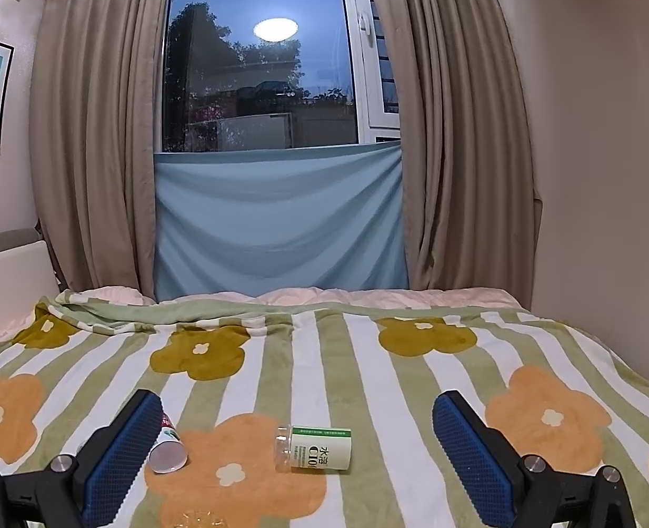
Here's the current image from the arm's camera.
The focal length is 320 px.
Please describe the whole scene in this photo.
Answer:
A gripper with two blue-padded fingers is held over a bed with a striped, flower-patterned cover, where two small containers are lying. Behind the bed is a window with brown curtains on both sides and a light blue cloth hanging across its lower part. Trees and a dim blue sky can be seen outside, along with the reflection of a ceiling light.
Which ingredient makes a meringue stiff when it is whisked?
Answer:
Egg whites
how far past the red-label cup at (166, 447) is the spot at pixel (360, 276), depth-wise
Measure in cm. Return JSON.
Answer:
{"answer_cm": 91.3}
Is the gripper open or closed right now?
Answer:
The gripper is open, with a wide gap between its two fingers.
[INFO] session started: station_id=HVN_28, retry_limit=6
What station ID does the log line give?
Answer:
The station ID is HVN_28.
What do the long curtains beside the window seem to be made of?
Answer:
They seem to be made of a heavy woven fabric.
Which one is farther, camera-wise: the spot at pixel (409, 293) or the green-label cup at (316, 450)? Return JSON.
Answer:
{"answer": "spot at pixel (409, 293)"}
Between the green-label cup at (316, 450) and the red-label cup at (166, 447), what's the distance (cm)? Return JSON.
Answer:
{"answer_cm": 23.0}
